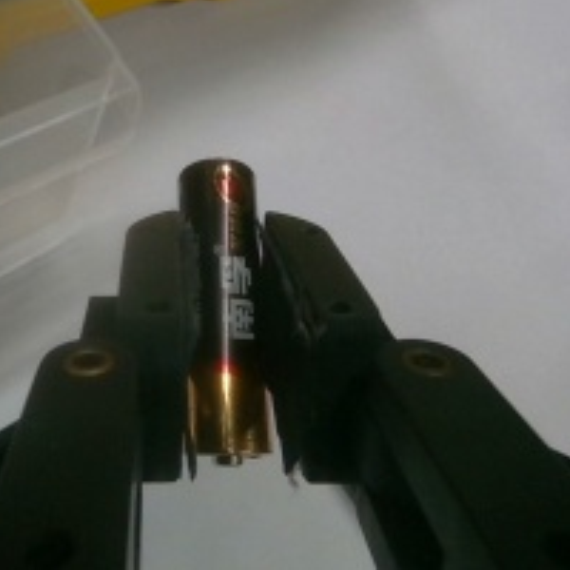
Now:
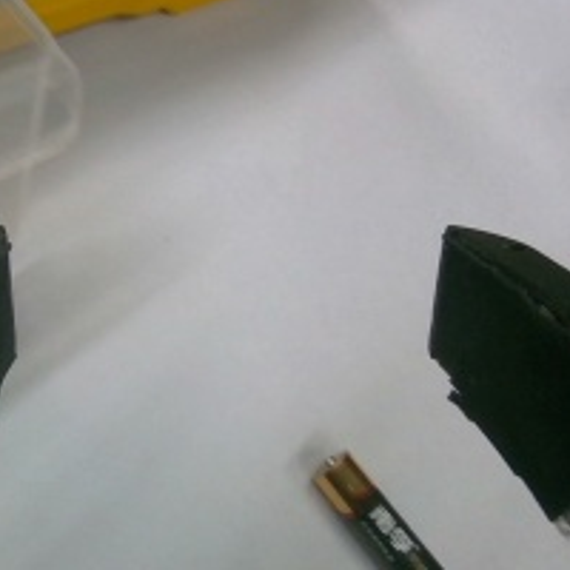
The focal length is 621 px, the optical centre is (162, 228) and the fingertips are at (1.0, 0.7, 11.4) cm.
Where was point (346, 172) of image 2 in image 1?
[367, 162]
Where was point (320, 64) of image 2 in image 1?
[352, 53]
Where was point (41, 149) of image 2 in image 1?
[99, 154]
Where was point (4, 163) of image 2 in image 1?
[65, 167]
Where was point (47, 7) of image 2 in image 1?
out of view
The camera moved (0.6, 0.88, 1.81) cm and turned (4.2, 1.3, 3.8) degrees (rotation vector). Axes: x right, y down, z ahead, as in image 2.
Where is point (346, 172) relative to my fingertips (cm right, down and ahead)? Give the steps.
In image 1: (367, 162)
Lens distortion: small
Without the rotation = (367, 162) rotated by (-4.2, -1.3, -3.8) degrees = (347, 195)
Disparity in y = 195 - 172 = 23 px
Pixels from centre = 195 - 228 = -33 px
Depth = (focal length · move down - pixels from centre · move ahead) / disparity = (621 · 0.88 - (-33) · 1.81) / 23 = (546.48 - (-59.73)) / 23 = 606.21 / 23 = 26.4 cm
Right of the camera = (x - centre x) · depth / focal length = (346 - 162) · 26.4 / 621 = 7.8 cm
Down from the camera = (y - centre y) · depth / focal length = (172 - 228) · 26.4 / 621 = -2.4 cm
Offset = (right, down, depth) - fingertips = (7.8, -2.4, 26.4) - (1.0, 0.7, 11.4) = (6.8, -3.1, 15.0) cm
Between the fingers? no
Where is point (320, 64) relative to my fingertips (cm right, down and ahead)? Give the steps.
In image 1: (352, 53)
Lens distortion: small
Without the rotation = (352, 53) rotated by (-4.2, -1.3, -3.8) degrees = (323, 91)
Disparity in y = 91 - 64 = 27 px
Pixels from centre = 91 - 228 = -137 px
Depth = (focal length · move down - pixels from centre · move ahead) / disparity = (621 · 0.88 - (-137) · 1.81) / 27 = (546.48 - (-247.97)) / 27 = 794.45 / 27 = 29.4 cm
Right of the camera = (x - centre x) · depth / focal length = (320 - 162) · 29.4 / 621 = 7.5 cm
Down from the camera = (y - centre y) · depth / focal length = (64 - 228) · 29.4 / 621 = -7.8 cm
Offset = (right, down, depth) - fingertips = (7.5, -7.8, 29.4) - (1.0, 0.7, 11.4) = (6.5, -8.5, 18.0) cm
Between the fingers? no
